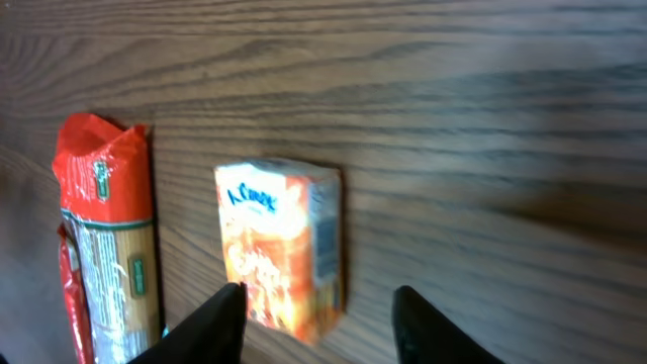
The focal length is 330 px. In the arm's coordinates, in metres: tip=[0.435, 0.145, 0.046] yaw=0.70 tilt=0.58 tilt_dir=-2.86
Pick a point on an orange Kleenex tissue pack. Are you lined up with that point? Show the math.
Orange Kleenex tissue pack: at (279, 193)
Where the gripper would land: (384, 241)
Offset right in the image: about -0.033 m
Offset up in the image: about 0.023 m
Image right, in the arm's axes = (cos(yaw), sin(yaw)) = (cos(0.70), sin(0.70)) = (0.765, 0.644)
Image up, in the arm's axes = (-sin(yaw), cos(yaw)) = (-0.644, 0.765)
Move = offset right * image right + offset up * image up = -0.033 * (0.765, 0.644) + 0.023 * (-0.644, 0.765) = (-0.040, -0.004) m
New position = tip + move = (0.435, 0.145) + (-0.040, -0.004) = (0.395, 0.141) m
Distance to move = sqrt((-0.040)^2 + (-0.004)^2) = 0.040 m
Lined up (within 0.02 m)? 0.040 >= 0.02, so no
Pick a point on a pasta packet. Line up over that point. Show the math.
Pasta packet: at (99, 166)
Where the gripper would land: (384, 241)
Offset right in the image: about -0.179 m
Offset up in the image: about 0.021 m
Image right, in the arm's axes = (cos(yaw), sin(yaw)) = (cos(0.70), sin(0.70)) = (0.765, 0.644)
Image up, in the arm's axes = (-sin(yaw), cos(yaw)) = (-0.644, 0.765)
Move = offset right * image right + offset up * image up = -0.179 * (0.765, 0.644) + 0.021 * (-0.644, 0.765) = (-0.150, -0.099) m
New position = tip + move = (0.435, 0.145) + (-0.150, -0.099) = (0.285, 0.046) m
Distance to move = sqrt((-0.150)^2 + (-0.099)^2) = 0.180 m
Lined up before moving (within 0.02 m)? 0.180 >= 0.02, so no
